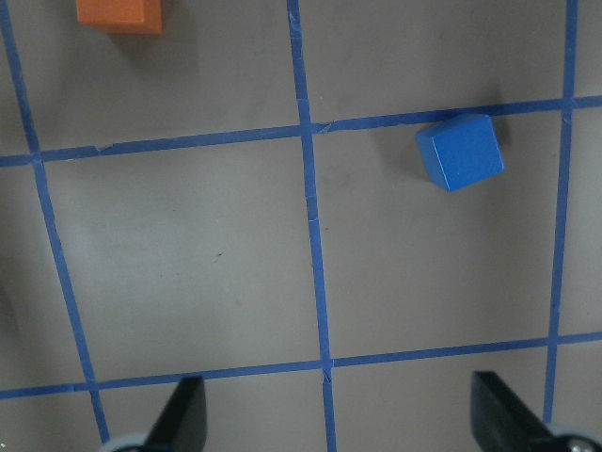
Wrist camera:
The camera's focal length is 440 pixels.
The estimated depth of point x=374, y=44 from the camera is 0.380 metres.
Point x=343, y=206 sits 0.417 metres from the camera.
The picture puts point x=477, y=286 at a depth of 0.441 metres.
Seen from the camera, point x=296, y=309 lies at a depth of 0.443 metres.
